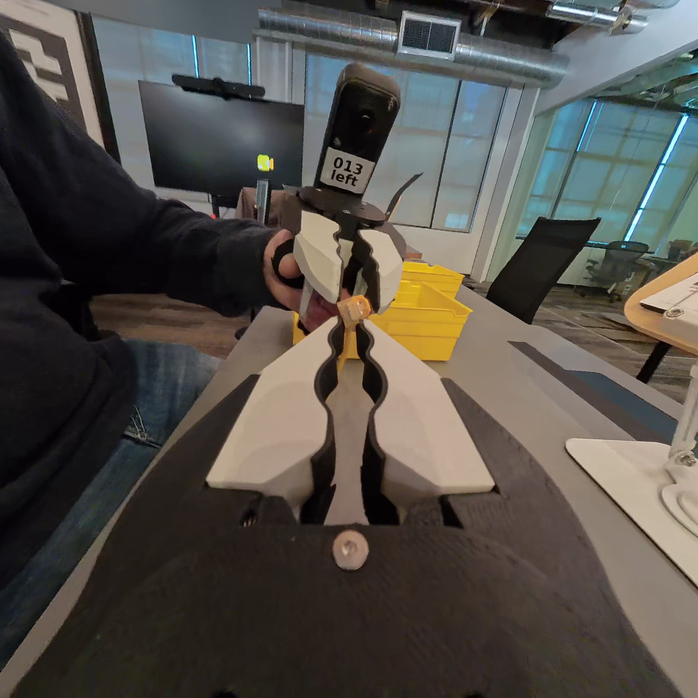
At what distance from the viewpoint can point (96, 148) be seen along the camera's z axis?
31.4 cm

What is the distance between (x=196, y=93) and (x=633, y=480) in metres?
4.274

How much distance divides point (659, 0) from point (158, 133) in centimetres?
475.9

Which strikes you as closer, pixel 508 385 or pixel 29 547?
pixel 29 547

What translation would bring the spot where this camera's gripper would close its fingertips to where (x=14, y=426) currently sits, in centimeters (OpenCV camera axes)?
(-23.7, 7.0, 5.5)

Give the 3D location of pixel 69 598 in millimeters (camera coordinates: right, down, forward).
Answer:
(-171, 153, 179)

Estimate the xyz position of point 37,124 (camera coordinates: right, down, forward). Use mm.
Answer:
(-283, -204, 266)

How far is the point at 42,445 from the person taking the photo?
0.757ft

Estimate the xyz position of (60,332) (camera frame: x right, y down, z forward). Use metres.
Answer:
(-0.262, -0.015, 0.266)

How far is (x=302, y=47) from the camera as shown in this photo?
3907mm

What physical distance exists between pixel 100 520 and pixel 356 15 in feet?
16.443

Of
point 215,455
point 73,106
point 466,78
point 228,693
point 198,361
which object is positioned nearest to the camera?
point 228,693

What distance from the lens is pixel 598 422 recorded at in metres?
0.418

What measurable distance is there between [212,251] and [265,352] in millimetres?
208

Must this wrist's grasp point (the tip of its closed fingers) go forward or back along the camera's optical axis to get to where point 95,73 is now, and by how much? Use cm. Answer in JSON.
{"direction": "forward", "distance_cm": 42.9}

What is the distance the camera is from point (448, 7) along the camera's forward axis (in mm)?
3562

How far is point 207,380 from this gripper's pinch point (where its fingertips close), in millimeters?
372

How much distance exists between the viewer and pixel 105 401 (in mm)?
308

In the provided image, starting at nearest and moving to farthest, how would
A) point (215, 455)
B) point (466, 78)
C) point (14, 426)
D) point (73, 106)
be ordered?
point (215, 455) → point (14, 426) → point (73, 106) → point (466, 78)

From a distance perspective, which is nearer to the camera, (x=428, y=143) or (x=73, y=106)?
(x=73, y=106)

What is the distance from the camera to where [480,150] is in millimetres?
4638

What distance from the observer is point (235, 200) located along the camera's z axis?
3462mm

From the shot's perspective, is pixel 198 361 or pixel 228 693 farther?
pixel 198 361

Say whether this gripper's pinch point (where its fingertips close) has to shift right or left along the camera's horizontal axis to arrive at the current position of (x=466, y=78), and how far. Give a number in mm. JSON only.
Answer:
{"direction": "right", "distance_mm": 1698}

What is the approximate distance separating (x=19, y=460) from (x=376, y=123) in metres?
0.355

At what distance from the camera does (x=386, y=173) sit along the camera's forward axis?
15.333 feet

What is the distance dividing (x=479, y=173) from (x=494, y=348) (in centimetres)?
535.0
